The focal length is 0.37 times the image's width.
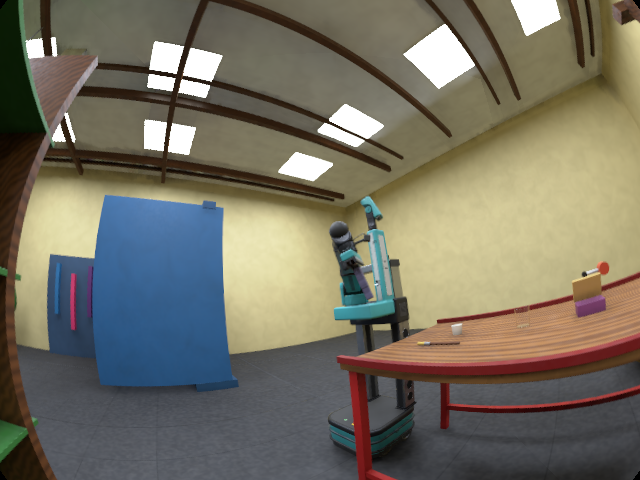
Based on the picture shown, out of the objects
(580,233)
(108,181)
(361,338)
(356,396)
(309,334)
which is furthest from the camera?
(309,334)

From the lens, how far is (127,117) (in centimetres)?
308.7

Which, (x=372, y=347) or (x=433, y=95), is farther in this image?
(x=433, y=95)

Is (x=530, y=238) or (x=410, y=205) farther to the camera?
(x=410, y=205)

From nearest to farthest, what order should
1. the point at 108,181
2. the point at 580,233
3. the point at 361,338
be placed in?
the point at 361,338 → the point at 580,233 → the point at 108,181

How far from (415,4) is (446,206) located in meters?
4.894

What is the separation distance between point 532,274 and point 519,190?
1.926m

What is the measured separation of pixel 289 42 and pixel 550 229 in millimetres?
6073

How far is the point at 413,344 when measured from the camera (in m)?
1.044

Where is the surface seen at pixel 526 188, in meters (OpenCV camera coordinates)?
(4.704, -1.173, 3.884)

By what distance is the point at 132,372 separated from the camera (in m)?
1.977

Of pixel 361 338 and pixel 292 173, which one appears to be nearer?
pixel 361 338

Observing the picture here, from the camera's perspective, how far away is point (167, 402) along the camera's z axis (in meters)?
1.904

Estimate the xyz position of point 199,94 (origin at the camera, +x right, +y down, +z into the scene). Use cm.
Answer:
(-205.3, -247.9, 315.8)

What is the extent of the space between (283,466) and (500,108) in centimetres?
689.8

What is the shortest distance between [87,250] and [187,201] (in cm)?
299.6

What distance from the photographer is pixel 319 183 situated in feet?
22.979

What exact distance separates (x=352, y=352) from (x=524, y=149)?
6.145 meters

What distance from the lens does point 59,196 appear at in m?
3.291

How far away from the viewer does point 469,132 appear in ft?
15.675

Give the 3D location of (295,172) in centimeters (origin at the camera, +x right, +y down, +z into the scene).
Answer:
(-65.5, -180.6, 616.3)

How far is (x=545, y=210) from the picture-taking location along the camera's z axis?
11.501 ft

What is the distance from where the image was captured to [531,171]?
3750 millimetres
